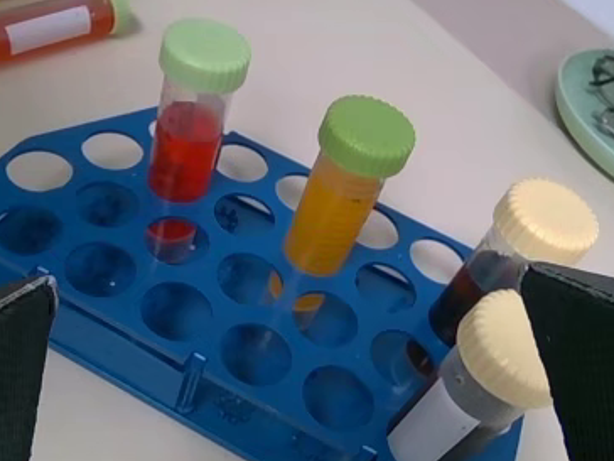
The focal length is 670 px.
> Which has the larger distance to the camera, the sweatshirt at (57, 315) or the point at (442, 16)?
This photo doesn't show any sweatshirt.
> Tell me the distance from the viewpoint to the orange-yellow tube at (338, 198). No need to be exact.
255mm
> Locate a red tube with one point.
(191, 134)
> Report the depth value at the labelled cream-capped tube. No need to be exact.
199mm
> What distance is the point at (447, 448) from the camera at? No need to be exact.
219mm
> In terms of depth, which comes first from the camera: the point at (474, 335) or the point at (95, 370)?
The point at (474, 335)
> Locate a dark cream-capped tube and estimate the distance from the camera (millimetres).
(517, 250), 242mm
